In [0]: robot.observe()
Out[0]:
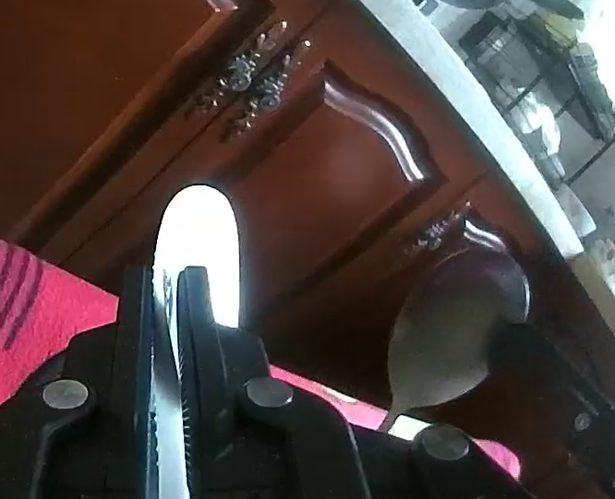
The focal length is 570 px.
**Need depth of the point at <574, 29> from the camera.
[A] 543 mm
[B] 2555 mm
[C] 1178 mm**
C

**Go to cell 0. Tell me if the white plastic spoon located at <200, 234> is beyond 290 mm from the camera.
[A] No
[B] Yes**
A

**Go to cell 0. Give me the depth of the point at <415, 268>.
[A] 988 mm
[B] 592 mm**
A

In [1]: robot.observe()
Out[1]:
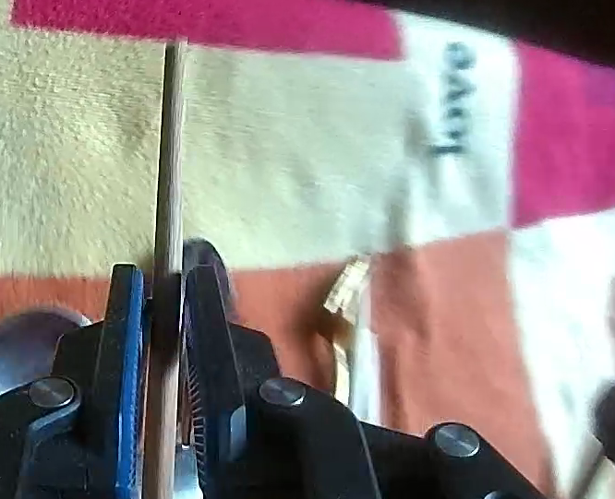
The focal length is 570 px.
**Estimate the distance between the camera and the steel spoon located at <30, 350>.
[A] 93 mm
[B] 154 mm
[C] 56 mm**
B

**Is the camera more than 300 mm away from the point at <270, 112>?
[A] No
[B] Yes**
A

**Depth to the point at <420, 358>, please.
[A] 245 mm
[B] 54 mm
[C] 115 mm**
A

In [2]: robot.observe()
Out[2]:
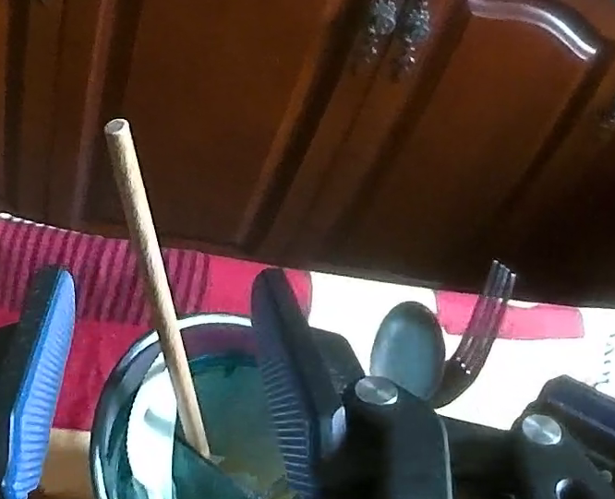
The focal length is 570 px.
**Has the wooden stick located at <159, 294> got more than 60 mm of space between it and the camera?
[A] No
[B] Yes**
B

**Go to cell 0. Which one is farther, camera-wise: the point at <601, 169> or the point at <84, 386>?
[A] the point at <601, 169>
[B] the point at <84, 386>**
A

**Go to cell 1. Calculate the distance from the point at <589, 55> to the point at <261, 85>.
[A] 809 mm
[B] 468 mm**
A

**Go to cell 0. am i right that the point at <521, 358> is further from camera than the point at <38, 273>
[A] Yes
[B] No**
B

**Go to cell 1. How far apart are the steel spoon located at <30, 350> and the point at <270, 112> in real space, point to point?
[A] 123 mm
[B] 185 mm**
A

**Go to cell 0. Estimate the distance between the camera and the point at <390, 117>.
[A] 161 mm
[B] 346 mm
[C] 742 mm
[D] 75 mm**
C

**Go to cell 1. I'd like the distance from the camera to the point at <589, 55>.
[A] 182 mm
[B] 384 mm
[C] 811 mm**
C

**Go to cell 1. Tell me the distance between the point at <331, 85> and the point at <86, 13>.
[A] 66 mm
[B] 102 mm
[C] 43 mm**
B

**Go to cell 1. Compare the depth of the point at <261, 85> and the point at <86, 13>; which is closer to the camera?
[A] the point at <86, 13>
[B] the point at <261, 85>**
A

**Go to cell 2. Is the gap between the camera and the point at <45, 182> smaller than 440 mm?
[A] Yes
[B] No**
B

